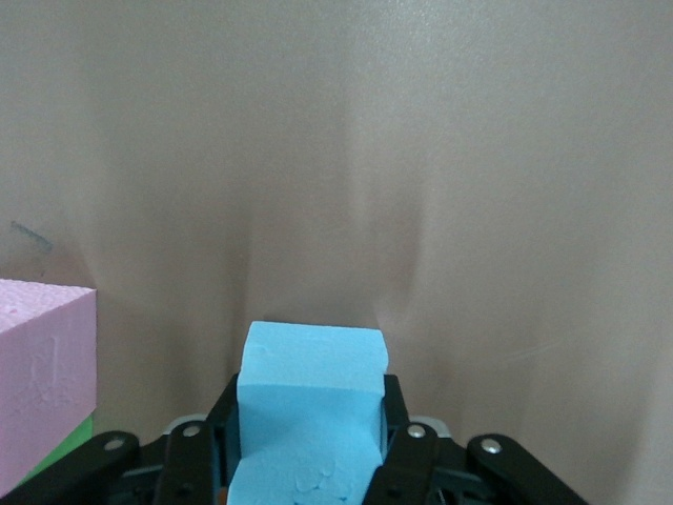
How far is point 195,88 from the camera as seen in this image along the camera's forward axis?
170 mm

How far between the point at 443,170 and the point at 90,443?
0.519 feet

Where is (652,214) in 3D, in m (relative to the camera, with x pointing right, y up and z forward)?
(0.141, 0.019, 0.182)

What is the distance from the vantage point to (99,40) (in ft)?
0.55

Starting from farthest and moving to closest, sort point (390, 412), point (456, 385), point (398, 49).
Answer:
point (456, 385), point (398, 49), point (390, 412)

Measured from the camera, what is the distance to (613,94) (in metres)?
0.17

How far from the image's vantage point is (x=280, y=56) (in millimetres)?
168

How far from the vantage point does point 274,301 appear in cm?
18.9

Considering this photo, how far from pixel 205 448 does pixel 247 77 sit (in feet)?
0.46

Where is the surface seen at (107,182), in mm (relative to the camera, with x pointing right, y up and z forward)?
(-102, 33, 178)

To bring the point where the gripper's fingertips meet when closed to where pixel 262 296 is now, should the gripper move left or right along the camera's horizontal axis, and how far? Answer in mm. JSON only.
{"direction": "left", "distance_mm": 25}

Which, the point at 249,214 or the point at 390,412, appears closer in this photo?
the point at 390,412

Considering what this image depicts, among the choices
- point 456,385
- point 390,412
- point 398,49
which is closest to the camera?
point 390,412

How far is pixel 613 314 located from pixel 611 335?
0.01m

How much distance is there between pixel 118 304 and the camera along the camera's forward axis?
188mm

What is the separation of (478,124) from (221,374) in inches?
6.45

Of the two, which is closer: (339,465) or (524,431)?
(339,465)

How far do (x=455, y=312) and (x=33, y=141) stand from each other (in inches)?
7.95

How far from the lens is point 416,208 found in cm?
18.1

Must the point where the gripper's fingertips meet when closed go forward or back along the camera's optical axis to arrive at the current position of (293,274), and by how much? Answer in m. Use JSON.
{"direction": "forward", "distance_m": 0.022}

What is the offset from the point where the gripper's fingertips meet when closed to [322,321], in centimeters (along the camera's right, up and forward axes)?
(0.2, 3.2, 2.7)

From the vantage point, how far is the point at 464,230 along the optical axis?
0.18 metres

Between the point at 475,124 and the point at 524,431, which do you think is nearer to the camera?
the point at 475,124

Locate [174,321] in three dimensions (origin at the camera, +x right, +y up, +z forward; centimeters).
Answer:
(-7.8, -3.0, 19.0)

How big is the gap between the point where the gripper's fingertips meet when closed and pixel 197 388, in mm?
68

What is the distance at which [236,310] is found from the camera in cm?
19.0
